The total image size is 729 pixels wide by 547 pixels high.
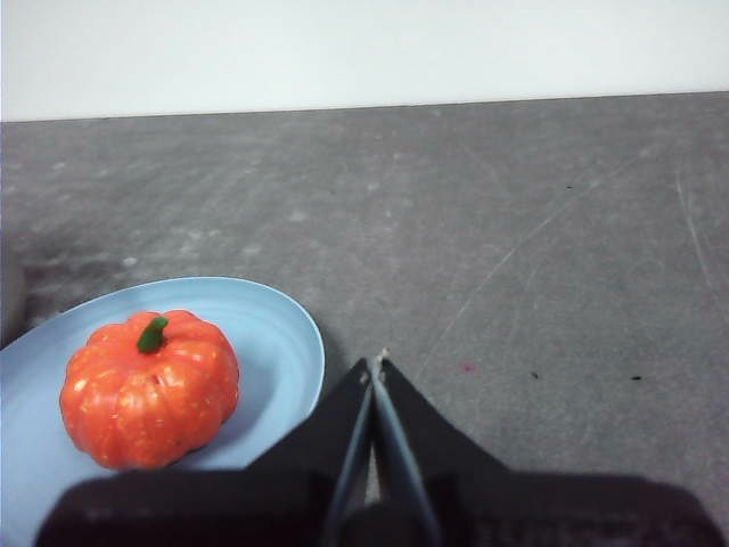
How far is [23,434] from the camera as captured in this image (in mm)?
278

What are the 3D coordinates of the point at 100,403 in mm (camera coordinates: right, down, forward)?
(-118, 57, 223)

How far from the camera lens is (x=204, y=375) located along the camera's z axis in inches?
9.46

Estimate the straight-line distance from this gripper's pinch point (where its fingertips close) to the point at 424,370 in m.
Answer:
0.170

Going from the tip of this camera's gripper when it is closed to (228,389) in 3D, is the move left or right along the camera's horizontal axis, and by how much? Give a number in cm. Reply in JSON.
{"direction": "left", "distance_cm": 7.2}

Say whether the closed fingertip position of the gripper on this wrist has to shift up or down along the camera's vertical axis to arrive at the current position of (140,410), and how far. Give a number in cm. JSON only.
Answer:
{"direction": "down", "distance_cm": 3.4}

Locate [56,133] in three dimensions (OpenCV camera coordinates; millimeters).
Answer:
(-467, -203, 759)

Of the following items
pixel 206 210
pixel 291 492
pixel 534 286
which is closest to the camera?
pixel 291 492

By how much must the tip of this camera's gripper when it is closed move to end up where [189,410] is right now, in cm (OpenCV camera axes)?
(-8.3, 3.7, 9.9)

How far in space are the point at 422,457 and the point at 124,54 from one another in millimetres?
847

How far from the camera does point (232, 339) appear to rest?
13.07 inches

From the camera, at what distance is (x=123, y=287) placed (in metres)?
0.398

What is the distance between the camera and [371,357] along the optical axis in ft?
1.021

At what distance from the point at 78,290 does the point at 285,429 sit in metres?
0.235

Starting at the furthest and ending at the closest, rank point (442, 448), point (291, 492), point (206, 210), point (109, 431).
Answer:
point (206, 210)
point (109, 431)
point (442, 448)
point (291, 492)

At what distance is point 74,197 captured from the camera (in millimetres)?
550

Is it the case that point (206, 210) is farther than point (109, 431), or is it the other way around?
point (206, 210)

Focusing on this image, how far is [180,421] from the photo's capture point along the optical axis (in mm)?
230

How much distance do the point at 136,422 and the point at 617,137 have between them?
0.548m

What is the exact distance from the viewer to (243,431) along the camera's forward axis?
0.271 m

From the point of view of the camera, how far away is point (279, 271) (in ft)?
1.311

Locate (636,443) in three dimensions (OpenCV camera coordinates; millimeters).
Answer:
(125, 82, 247)

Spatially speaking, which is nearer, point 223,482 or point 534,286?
point 223,482

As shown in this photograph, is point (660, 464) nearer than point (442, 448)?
No

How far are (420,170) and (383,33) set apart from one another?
0.876 ft

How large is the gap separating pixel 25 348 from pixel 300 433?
0.297m

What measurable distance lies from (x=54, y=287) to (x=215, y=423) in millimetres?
243
